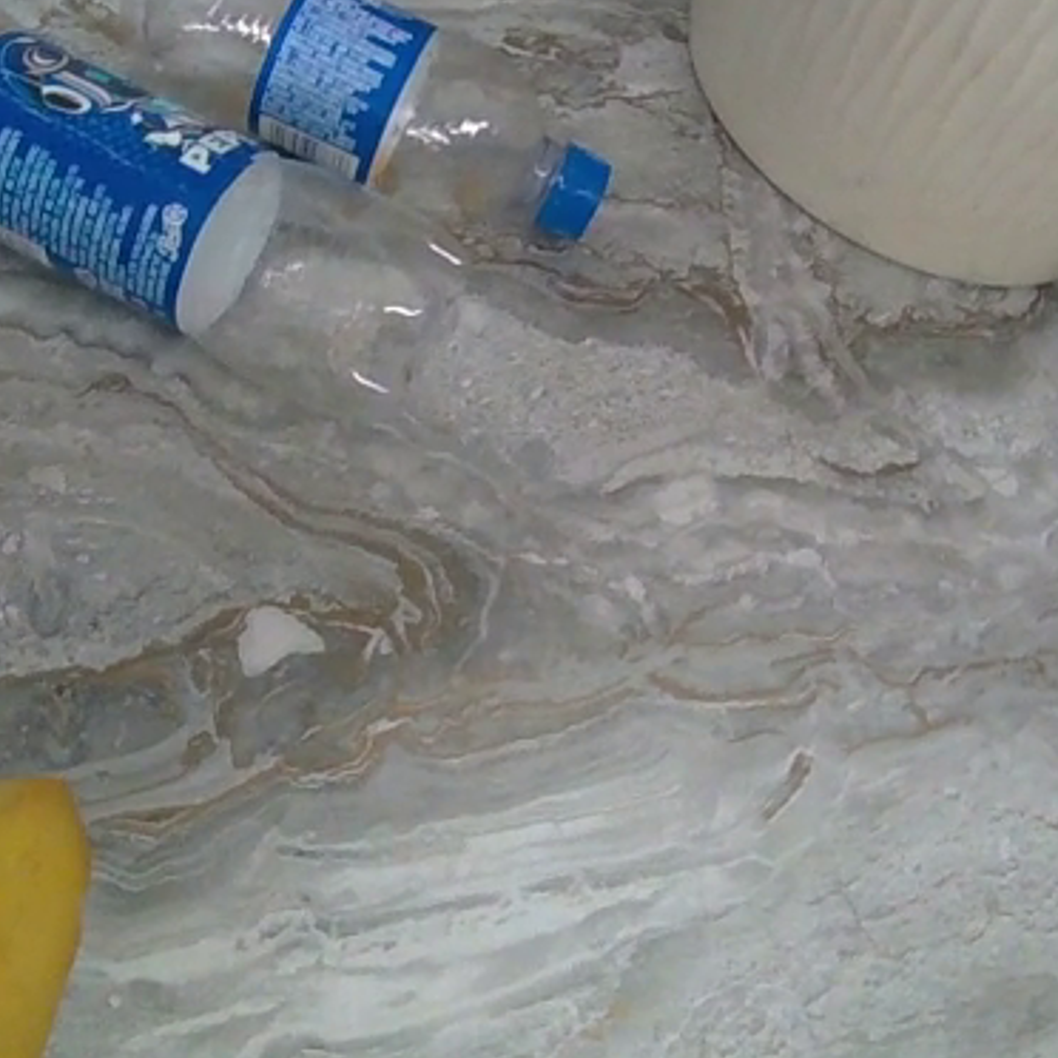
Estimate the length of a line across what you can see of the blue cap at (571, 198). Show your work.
Actual size: about 3.0 cm
Endpoints: (552, 234), (595, 154)
Size in the image = sqrt((595 - 552)^2 + (234 - 154)^2) = 91 px
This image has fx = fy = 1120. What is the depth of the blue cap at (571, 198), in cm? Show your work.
Distance from the camera = focal length * actual size / size in the image = 1120 * 3.0 / 91 = 36.9 cm
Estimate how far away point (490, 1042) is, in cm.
26.1
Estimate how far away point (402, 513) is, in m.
0.326
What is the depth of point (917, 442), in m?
0.399
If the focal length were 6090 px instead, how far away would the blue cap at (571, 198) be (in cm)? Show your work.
Distance from the camera = focal length * actual size / size in the image = 6090 * 3.0 / 91 = 200.8 cm
